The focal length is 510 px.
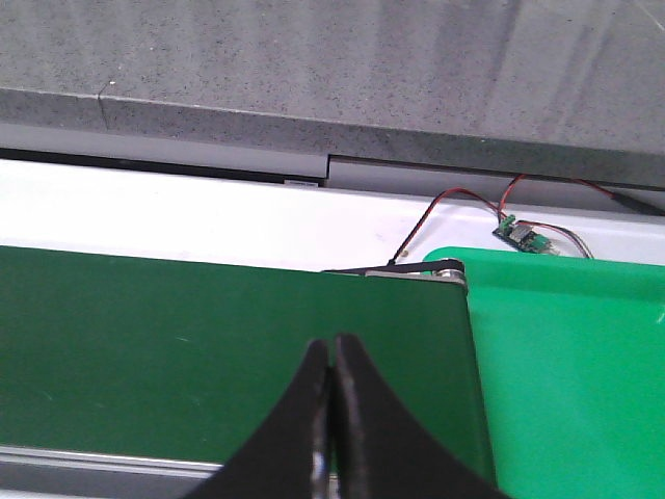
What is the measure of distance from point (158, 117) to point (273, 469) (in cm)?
49.0

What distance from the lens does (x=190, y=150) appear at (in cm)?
55.2

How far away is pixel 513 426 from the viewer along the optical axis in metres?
0.379

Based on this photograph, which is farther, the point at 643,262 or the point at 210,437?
the point at 643,262

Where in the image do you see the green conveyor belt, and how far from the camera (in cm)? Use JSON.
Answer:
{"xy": [157, 342], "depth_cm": 33.5}

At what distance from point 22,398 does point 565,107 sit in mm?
548

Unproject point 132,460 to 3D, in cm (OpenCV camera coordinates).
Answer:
(-10.8, 12.2, 28.4)

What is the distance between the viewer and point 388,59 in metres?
0.601

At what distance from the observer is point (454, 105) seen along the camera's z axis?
53.5 centimetres

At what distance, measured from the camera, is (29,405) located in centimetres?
29.9

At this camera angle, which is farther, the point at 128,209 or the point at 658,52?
the point at 658,52

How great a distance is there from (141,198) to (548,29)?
0.574 m

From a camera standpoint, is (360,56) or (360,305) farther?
(360,56)

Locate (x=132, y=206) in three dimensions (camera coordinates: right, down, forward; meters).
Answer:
(-0.200, -0.032, 0.524)

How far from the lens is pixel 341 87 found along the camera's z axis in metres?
0.545

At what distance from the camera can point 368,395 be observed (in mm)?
85

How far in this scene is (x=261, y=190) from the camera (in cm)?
55.7

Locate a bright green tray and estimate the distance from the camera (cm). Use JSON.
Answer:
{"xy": [572, 363], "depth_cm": 42.2}

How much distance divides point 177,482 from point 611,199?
1.690 ft
